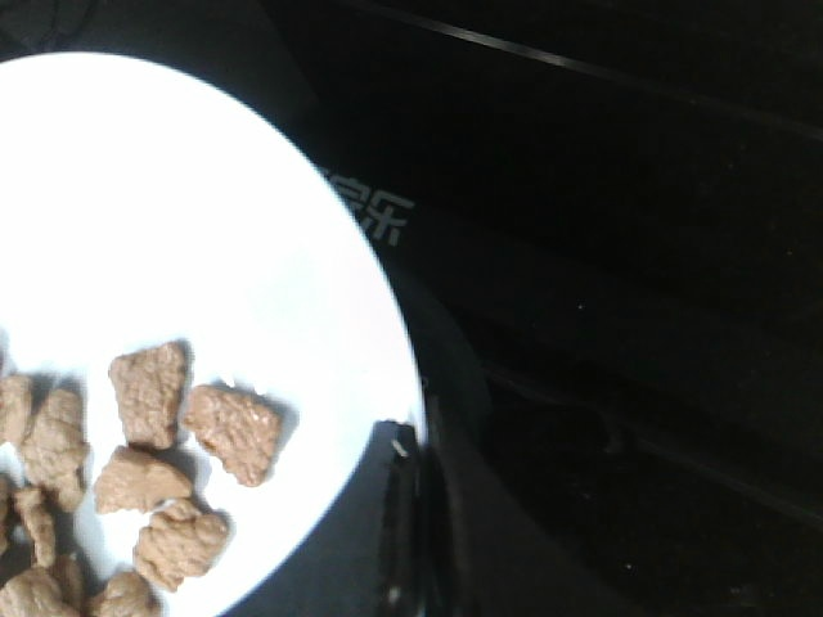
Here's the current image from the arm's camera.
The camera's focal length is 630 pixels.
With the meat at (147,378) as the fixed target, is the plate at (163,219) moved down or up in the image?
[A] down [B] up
A

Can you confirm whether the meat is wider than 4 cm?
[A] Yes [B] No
B

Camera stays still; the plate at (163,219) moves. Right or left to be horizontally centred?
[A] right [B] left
A

